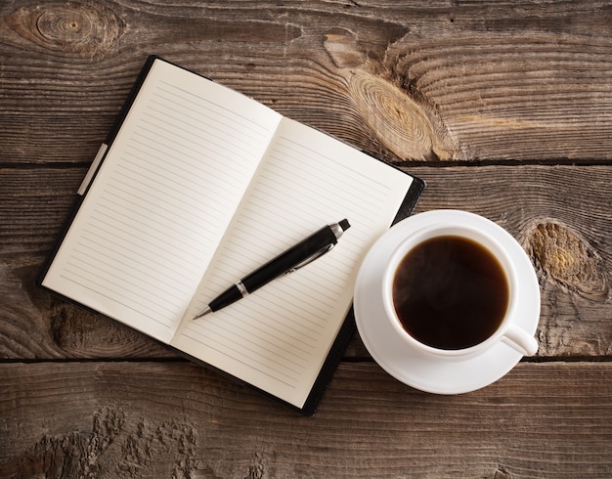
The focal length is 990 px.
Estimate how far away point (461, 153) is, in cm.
78.5
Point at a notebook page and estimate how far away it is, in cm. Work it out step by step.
Location: (301, 296)
Opposite edges: (240, 378), (344, 146)
Size in pixels = √((344 − 240)² + (378 − 146)²) = 254 px
Physical size ≈ 19.2 cm
Distance from the camera = focal length × physical size / size in pixels = 990 × 19.2 / 254 = 74.8 cm
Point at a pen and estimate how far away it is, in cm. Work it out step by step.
Location: (280, 266)
Opposite edges: (194, 319), (350, 225)
Size in pixels = √((350 − 194)² + (319 − 225)²) = 182 px
Physical size ≈ 13.6 cm
Distance from the camera = focal length × physical size / size in pixels = 990 × 13.6 / 182 = 74.0 cm
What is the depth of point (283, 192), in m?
0.753
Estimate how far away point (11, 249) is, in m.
0.775
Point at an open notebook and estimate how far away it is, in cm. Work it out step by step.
Location: (223, 227)
Opposite edges: (94, 162), (349, 297)
Size in pixels = √((349 − 94)² + (297 − 162)²) = 289 px
Physical size ≈ 21.9 cm
Distance from the camera = focal length × physical size / size in pixels = 990 × 21.9 / 289 = 75.0 cm
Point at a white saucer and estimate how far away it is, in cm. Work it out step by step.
Location: (432, 366)
Opposite edges: (356, 285), (534, 332)
Size in pixels = √((534 − 356)² + (332 − 285)²) = 184 px
Physical size ≈ 13.4 cm
Distance from the camera = focal length × physical size / size in pixels = 990 × 13.4 / 184 = 72.1 cm
